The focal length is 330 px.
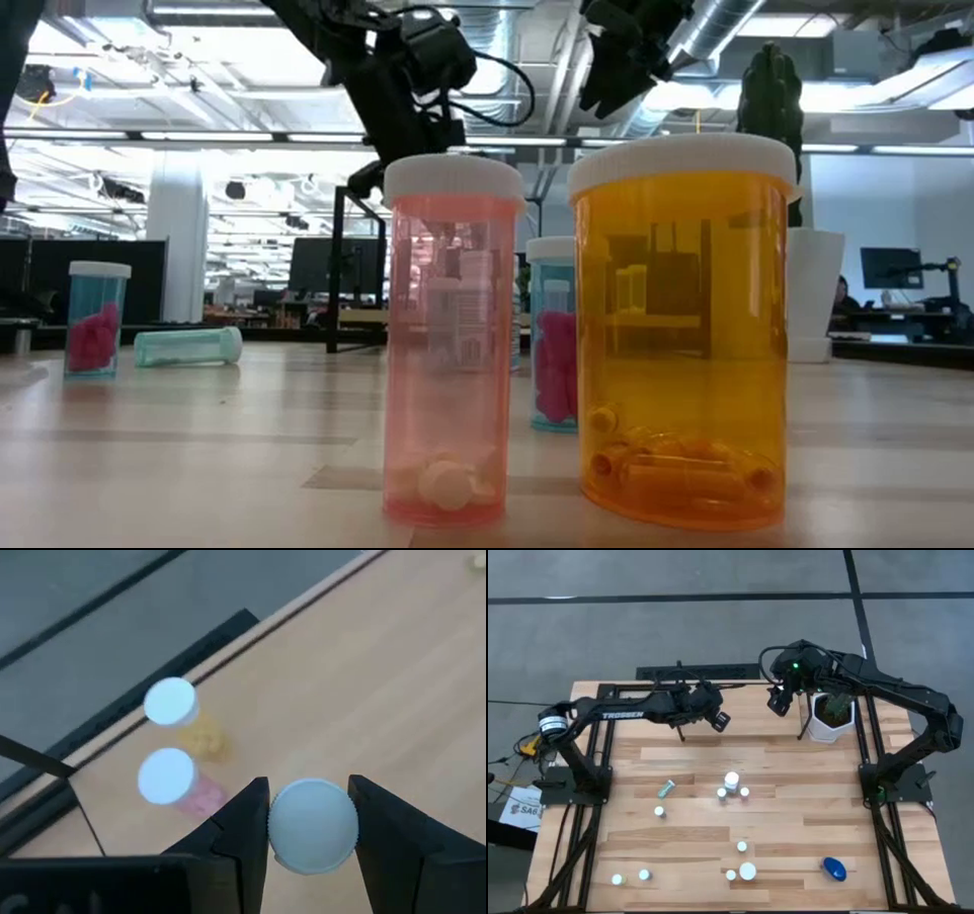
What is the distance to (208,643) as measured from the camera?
0.670 meters

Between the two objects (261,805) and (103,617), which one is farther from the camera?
(103,617)

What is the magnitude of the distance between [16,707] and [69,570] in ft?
2.609

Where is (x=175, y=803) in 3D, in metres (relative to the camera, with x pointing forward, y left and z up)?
(0.142, 0.028, -0.030)

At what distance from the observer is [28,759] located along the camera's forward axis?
203mm

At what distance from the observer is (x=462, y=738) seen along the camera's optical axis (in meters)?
0.184

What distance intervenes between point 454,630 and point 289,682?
0.392ft

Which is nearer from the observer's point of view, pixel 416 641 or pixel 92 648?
pixel 416 641

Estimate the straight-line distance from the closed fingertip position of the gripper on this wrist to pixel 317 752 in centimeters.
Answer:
9.8

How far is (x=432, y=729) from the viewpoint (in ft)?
0.625

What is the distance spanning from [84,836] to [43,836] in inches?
1.31

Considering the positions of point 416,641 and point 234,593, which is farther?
point 234,593

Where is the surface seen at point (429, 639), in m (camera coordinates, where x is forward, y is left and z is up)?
(0.213, -0.128, 0.064)

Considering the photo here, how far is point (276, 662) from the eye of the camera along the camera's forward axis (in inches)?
9.18

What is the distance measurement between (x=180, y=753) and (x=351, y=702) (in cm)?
12.0

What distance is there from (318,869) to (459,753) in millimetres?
146

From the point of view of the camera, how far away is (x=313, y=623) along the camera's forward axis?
9.40 inches

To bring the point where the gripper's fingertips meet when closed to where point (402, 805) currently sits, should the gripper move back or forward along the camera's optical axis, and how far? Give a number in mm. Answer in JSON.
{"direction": "back", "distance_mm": 30}

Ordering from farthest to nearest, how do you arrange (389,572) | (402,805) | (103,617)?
(103,617), (389,572), (402,805)

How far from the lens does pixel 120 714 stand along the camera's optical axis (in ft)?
2.134

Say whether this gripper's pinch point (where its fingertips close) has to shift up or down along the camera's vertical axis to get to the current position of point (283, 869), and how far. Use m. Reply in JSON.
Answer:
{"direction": "down", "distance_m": 0.057}

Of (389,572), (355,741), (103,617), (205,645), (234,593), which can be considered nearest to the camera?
(355,741)

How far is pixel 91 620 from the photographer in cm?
161.8

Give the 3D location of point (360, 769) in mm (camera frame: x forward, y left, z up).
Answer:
(192, -71, -22)

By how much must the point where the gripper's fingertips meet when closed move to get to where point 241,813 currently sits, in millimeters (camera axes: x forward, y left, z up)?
(-30, 22, 1)

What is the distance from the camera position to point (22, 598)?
1790mm

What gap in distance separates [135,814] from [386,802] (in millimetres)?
171
